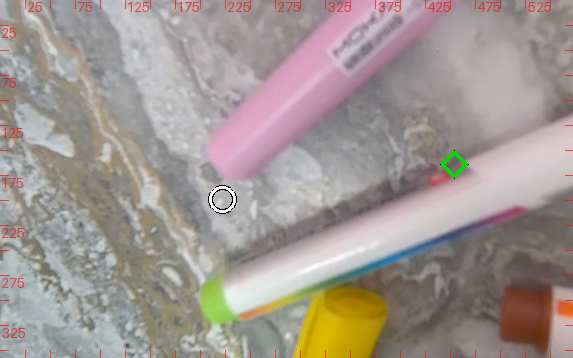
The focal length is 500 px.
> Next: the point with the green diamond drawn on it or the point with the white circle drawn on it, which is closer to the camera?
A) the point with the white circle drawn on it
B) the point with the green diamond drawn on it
B
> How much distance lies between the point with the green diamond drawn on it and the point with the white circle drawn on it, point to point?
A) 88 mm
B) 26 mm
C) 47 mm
C
